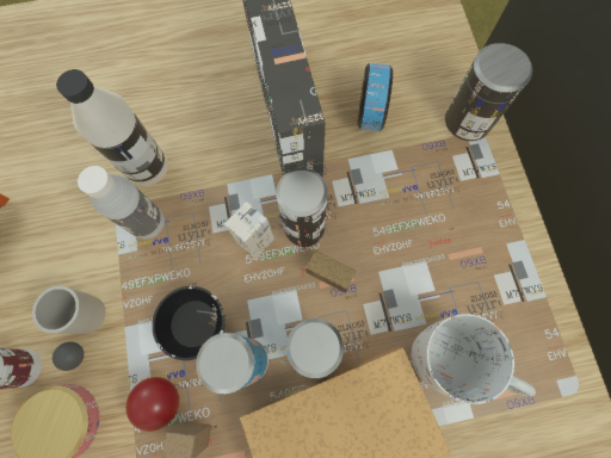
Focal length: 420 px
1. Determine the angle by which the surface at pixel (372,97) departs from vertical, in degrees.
57
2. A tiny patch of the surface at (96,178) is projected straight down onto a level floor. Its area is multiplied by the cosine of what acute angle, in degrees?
0
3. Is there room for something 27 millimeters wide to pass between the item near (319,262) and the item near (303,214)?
No.
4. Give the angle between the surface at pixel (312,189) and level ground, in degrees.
0
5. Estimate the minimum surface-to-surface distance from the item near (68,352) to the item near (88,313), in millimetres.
9
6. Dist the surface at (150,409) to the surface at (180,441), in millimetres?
50
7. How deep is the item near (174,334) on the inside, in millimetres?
23
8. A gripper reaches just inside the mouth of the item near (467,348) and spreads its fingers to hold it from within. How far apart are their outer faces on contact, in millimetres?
81
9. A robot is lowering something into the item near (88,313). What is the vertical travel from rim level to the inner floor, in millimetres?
64
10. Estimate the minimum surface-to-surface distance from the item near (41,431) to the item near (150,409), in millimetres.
44
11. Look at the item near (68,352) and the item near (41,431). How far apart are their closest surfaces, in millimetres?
15
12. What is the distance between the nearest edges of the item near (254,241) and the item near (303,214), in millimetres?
16
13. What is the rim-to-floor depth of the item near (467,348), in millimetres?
91
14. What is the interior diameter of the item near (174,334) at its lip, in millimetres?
80
